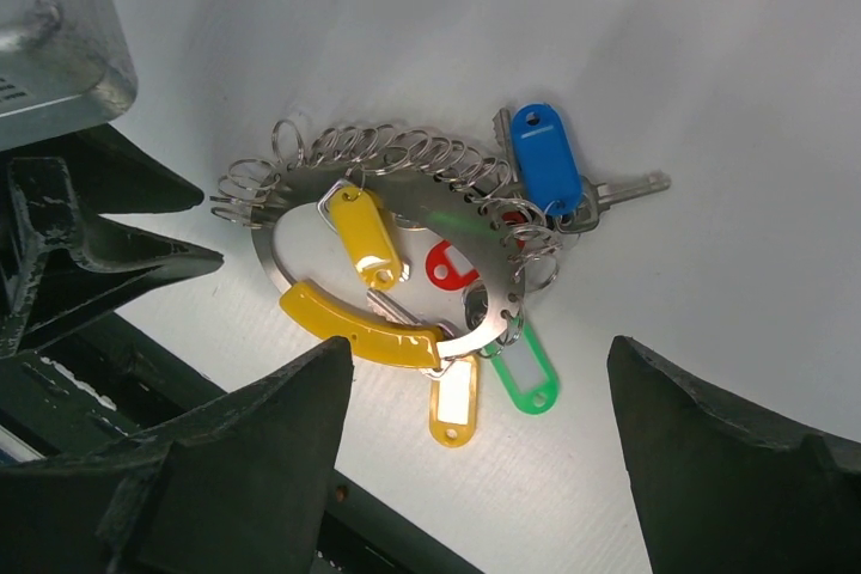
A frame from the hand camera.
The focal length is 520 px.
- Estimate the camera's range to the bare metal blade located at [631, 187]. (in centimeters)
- About 22.2 centimeters
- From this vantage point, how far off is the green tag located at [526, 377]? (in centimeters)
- About 23.3 centimeters
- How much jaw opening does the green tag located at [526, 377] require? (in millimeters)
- About 23 millimeters
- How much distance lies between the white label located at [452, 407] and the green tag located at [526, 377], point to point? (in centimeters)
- About 3.7 centimeters
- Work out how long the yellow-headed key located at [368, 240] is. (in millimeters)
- About 48 millimeters
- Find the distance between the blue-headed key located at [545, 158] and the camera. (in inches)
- About 8.5 inches
